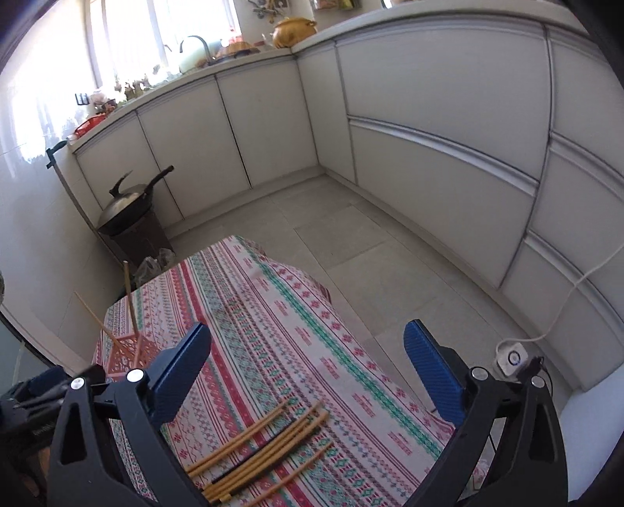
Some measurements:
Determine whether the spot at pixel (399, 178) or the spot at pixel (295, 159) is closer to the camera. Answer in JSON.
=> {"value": "spot at pixel (399, 178)"}
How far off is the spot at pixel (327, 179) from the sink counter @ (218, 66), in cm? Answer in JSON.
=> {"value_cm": 85.0}
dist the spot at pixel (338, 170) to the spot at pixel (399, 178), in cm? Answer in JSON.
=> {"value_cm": 45.3}
